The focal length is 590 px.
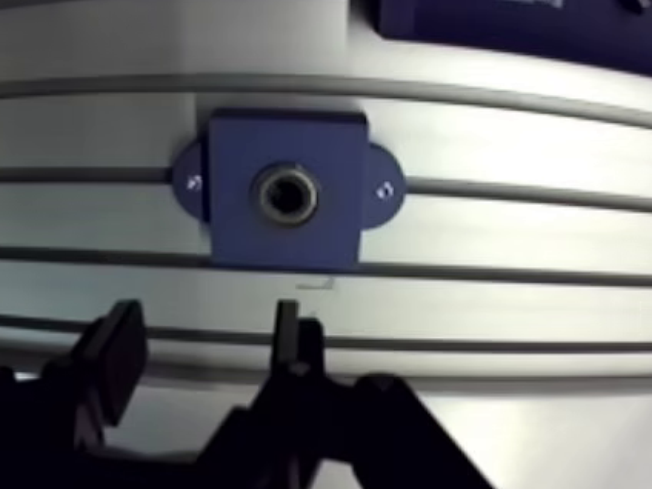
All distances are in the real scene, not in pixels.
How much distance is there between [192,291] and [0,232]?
12.5 cm

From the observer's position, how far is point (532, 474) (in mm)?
385

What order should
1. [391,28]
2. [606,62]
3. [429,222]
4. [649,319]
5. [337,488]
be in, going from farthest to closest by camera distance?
1. [337,488]
2. [649,319]
3. [429,222]
4. [606,62]
5. [391,28]

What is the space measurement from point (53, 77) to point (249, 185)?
12.3 cm

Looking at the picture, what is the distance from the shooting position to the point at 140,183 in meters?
0.306

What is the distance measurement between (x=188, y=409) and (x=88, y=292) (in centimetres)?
9.7

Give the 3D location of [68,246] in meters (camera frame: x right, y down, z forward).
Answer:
(-0.149, 0.001, 0.320)

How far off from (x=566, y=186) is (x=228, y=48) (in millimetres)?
193

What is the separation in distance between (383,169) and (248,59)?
87mm

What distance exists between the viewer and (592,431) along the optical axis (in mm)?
368

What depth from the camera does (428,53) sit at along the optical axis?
0.277 meters

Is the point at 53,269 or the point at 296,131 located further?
the point at 53,269

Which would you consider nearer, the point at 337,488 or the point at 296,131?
the point at 296,131

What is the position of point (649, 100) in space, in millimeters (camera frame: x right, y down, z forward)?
(178, -80, 283)

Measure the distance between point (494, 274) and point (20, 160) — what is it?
0.915 feet

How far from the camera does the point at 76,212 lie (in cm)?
31.1

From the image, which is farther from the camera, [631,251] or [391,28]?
[631,251]

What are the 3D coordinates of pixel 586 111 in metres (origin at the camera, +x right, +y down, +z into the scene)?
(0.142, -0.073, 0.293)

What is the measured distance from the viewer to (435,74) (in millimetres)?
280

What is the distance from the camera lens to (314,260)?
296 mm

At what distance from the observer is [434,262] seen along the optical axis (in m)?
0.324

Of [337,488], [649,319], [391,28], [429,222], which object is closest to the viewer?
[391,28]

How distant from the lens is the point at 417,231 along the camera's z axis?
0.318 meters
